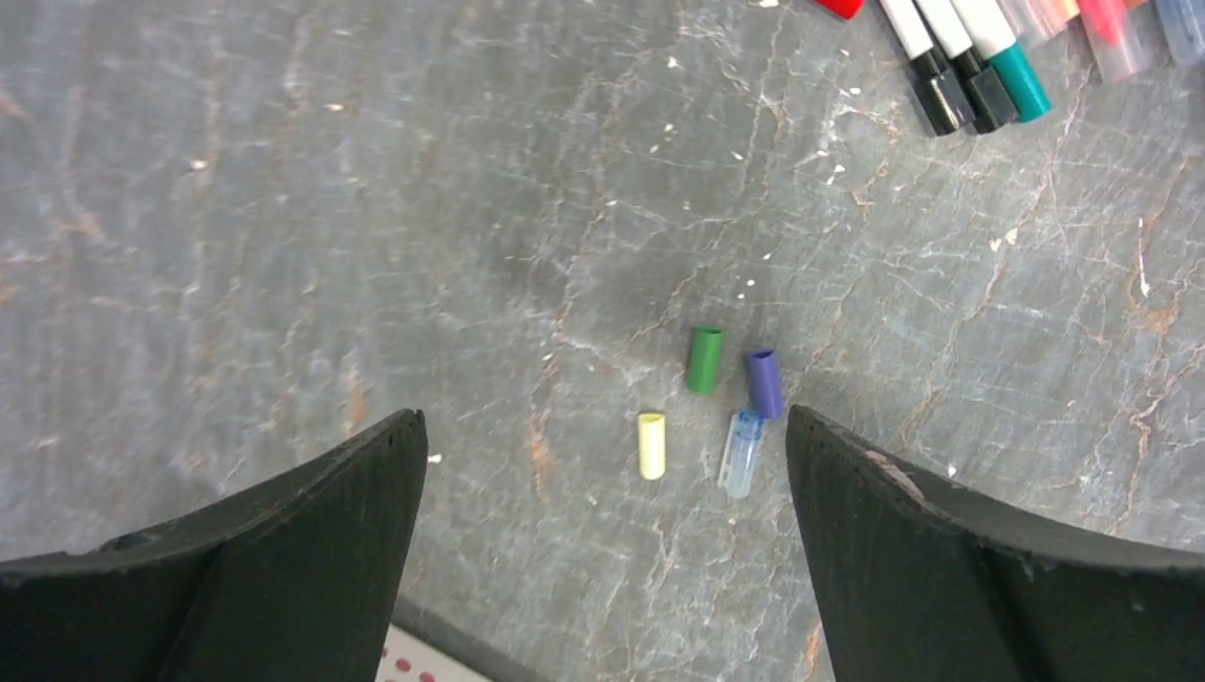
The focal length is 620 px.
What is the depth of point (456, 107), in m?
0.275
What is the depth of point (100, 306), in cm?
32.6
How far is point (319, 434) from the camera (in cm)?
32.9
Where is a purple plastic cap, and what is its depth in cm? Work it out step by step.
Pixel: (763, 361)
Edges: (760, 350), (769, 417)
Span in the image = √((769 − 760)² + (417 − 350)²) = 68 px
Actual span ≈ 3.2 cm
Depth = focal length × actual span / span in the image = 620 × 3.2 / 68 = 29.2 cm
